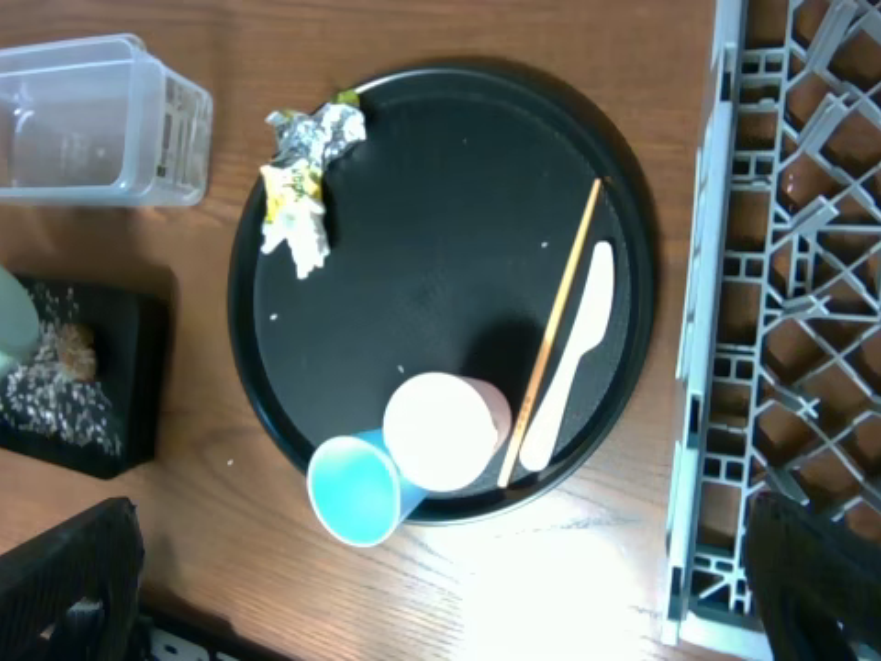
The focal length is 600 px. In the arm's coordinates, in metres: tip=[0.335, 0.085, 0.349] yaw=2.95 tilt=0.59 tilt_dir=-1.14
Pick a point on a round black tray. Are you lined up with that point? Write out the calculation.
Round black tray: at (454, 193)
Spot straight below the gripper: (625, 397)
Gap right in the picture ≈ -0.131 m
Gap up in the picture ≈ 0.157 m
Picture right, in the arm's axes = (cos(yaw), sin(yaw)) = (cos(2.95), sin(2.95)) = (-0.982, 0.190)
Picture up, in the arm's axes = (-sin(yaw), cos(yaw)) = (-0.190, -0.982)
Move = gap right · picture right + gap up · picture up = -0.131 · (-0.982, 0.190) + 0.157 · (-0.190, -0.982) = (0.099, -0.179) m
Goal = tip + move = (0.335, 0.085) + (0.099, -0.179) = (0.434, -0.094) m
Distance to move = √(0.099² + (-0.179)²) = 0.205 m
Lined up (within 0.02 m)? 0.205 ≥ 0.02, so no
